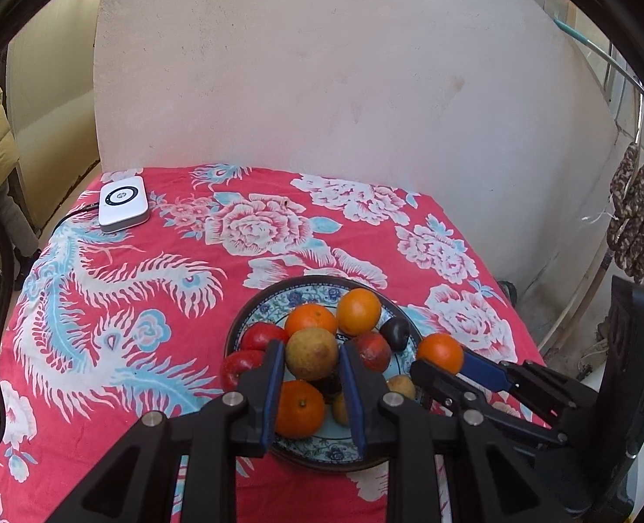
Question: does the surface at (196,385) sit closer to the lens than the surface at (319,294) does
Answer yes or no.
Answer: yes

Question: how far is it the surface at (319,211) to the brownish pear seen at (311,354)
Give it in cm. Answer in a sentence.
Answer: The distance separating the surface at (319,211) and the brownish pear seen at (311,354) is roughly 22.5cm.

Question: Find the distance between the surface at (371,227) and the camera. Give it in cm. Answer in a sentence.
Answer: Looking through the camera, the surface at (371,227) is about 32.7cm away.

Question: I want to know how far the surface at (319,294) is from the surface at (111,268). Give it in cm. Answer in a sentence.
Answer: The segment joining the surface at (319,294) and the surface at (111,268) has a length of 18.6cm.

Question: The brownish pear seen at (311,354) nearer to the lens than the surface at (319,211)? Answer yes or no.
Answer: yes

